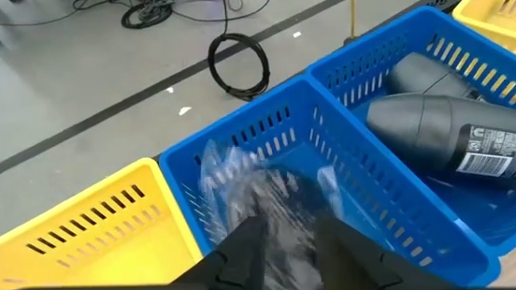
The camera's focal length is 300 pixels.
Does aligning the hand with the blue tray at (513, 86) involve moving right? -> Yes.
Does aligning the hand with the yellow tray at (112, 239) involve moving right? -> No.
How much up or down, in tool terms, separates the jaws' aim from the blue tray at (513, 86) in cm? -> up: 3.9
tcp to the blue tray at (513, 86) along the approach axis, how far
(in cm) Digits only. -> 10.1
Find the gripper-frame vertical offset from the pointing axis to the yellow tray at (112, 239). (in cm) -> down: 6.2
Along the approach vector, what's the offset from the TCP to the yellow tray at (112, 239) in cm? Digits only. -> 8.3
